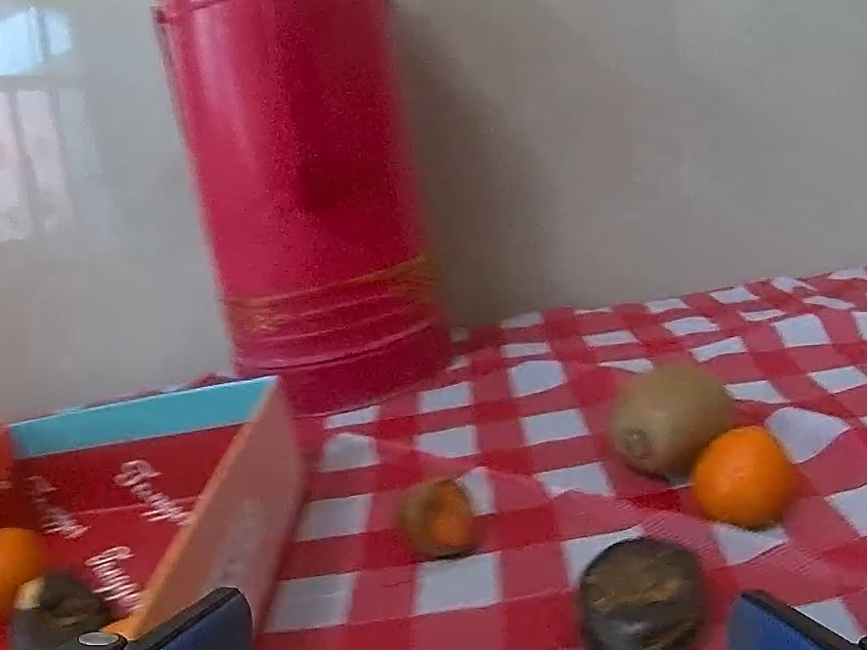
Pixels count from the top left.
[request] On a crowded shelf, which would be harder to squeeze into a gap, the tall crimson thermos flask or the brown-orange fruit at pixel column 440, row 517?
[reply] the tall crimson thermos flask
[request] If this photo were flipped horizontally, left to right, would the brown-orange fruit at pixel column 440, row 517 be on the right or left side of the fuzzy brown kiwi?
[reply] right
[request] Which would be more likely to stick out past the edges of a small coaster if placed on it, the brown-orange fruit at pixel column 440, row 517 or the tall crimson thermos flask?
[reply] the tall crimson thermos flask
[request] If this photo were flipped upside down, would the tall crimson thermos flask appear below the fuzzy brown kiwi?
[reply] yes
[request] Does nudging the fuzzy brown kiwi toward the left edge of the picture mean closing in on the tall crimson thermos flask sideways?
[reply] yes
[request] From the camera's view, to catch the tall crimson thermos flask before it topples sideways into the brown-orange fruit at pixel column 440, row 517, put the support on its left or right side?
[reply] right
